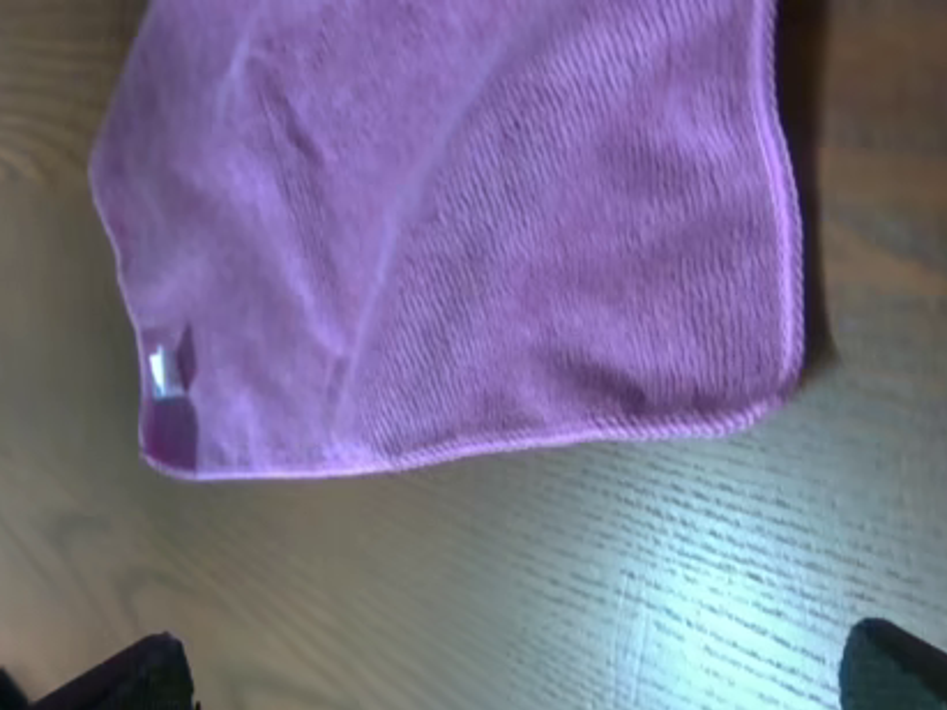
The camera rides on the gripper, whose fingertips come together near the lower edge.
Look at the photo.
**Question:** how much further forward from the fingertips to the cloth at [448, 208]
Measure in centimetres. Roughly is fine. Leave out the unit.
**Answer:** 15

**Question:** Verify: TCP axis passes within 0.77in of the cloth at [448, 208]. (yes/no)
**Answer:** No

